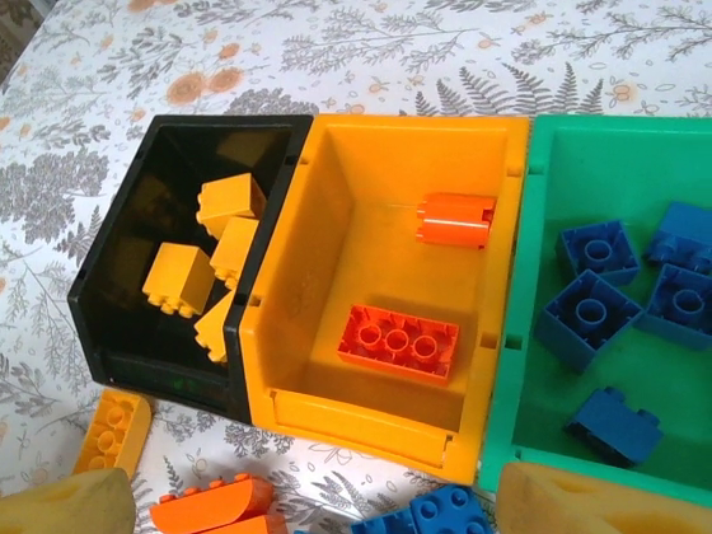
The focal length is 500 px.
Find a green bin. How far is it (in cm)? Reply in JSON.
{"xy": [610, 130], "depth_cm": 23.2}
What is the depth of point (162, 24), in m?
0.528
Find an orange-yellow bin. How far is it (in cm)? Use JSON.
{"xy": [359, 435], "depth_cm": 25.1}
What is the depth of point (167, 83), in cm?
48.2
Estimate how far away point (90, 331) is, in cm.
30.5
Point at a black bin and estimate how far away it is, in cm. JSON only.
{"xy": [154, 371], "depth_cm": 29.8}
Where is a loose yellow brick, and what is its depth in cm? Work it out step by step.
Pixel: (112, 434)
Edges: (88, 428), (143, 447)
Apparent size = √((143 - 88)² + (447 - 428)²) = 58 px
True size ≈ 3.8 cm
Depth = focal length × true size / apparent size = 500 × 3.8 / 58 = 32.8 cm
